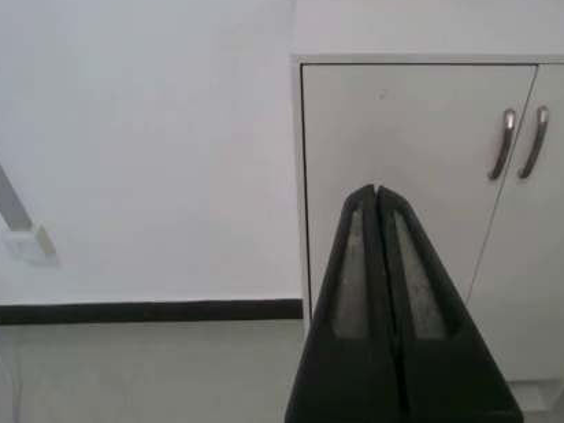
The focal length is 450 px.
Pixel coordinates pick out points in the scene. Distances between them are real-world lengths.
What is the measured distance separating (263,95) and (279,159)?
0.391 ft

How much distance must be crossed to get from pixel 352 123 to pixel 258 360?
687 mm

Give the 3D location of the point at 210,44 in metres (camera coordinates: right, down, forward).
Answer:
(-0.101, -0.240, 0.665)

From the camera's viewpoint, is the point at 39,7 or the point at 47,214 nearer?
the point at 39,7

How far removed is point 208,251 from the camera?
3.044 feet

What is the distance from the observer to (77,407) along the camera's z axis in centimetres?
93.9

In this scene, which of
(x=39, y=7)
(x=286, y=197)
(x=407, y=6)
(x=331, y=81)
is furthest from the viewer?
(x=286, y=197)

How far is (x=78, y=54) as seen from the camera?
2.252 feet

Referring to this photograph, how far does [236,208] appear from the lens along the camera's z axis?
0.854 metres

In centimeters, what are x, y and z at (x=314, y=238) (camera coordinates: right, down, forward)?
(3.9, 3.2, 52.7)

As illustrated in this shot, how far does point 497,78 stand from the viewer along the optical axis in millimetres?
402

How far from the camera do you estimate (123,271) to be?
974 millimetres

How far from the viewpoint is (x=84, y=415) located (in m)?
0.923

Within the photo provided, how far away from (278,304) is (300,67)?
2.312ft

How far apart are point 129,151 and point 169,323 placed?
0.451 meters

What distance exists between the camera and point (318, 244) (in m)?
0.532

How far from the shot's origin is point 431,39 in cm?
41.9

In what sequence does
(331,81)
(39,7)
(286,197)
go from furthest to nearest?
(286,197), (39,7), (331,81)

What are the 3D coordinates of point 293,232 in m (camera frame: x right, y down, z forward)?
(0.025, 0.041, 0.886)

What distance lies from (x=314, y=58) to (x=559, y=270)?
44.9 centimetres

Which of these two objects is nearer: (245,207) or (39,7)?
(39,7)

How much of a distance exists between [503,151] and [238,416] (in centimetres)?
71.9

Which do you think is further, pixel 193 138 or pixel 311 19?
pixel 193 138
